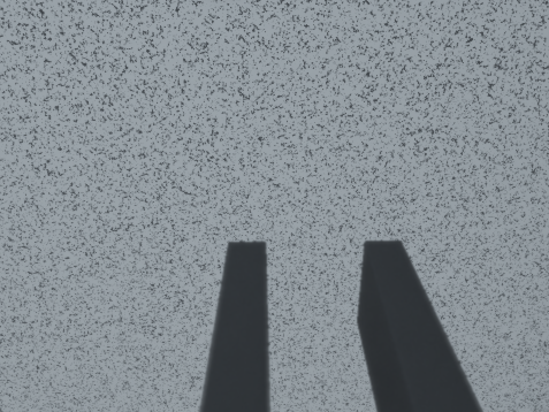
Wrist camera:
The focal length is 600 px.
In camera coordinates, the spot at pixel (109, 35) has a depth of 297 millimeters.
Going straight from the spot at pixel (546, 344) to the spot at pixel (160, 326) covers 258 millimeters.
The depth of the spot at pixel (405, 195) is 347 millimeters.
